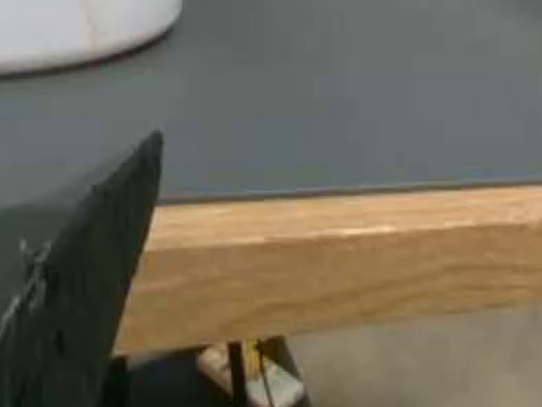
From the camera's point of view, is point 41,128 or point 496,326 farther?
point 496,326

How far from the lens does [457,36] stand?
344 millimetres

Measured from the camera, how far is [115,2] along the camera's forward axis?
253mm

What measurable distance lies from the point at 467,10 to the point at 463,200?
0.743 ft

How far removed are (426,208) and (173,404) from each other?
1144 millimetres

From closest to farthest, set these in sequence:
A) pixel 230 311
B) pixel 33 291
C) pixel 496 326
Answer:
pixel 33 291
pixel 230 311
pixel 496 326

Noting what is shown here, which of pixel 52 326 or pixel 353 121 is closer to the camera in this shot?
pixel 52 326

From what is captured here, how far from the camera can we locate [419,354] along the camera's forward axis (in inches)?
60.60

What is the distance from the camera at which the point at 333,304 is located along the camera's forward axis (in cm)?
18.8

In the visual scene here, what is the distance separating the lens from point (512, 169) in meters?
0.21

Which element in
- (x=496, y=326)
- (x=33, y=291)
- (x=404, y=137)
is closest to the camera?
(x=33, y=291)

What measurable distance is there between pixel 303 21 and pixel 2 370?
0.27 meters

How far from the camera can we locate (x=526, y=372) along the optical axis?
1.52 m

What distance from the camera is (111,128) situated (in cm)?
21.4

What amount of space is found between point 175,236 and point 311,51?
142mm

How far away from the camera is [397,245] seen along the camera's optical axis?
0.19 m

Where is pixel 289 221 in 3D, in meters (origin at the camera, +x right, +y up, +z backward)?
(0.006, -0.004, -0.183)

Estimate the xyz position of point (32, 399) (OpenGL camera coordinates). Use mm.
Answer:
(-30, -19, -90)

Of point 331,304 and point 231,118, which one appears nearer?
point 331,304

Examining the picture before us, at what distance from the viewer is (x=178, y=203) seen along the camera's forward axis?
184 millimetres

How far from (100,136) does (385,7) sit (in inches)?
8.60

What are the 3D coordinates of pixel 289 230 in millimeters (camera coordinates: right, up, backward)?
(6, -5, -179)

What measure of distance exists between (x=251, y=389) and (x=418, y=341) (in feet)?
1.58
